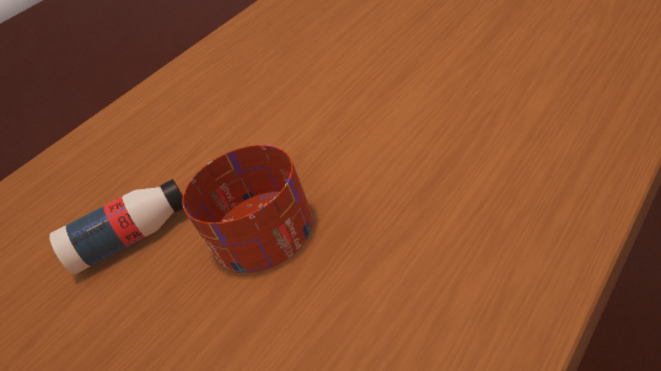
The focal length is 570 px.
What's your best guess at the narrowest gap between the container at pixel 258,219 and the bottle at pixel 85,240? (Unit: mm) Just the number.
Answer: 40
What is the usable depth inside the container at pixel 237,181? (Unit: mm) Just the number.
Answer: 54
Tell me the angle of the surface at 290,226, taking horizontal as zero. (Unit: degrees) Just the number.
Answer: 88
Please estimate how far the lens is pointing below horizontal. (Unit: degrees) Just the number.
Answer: 38
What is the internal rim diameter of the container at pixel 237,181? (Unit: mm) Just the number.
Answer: 93
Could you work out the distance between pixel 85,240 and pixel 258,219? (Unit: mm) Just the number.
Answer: 180
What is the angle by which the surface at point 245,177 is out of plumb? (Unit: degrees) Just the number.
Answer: 2
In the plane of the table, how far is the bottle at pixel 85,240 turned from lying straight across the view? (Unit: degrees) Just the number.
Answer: 27
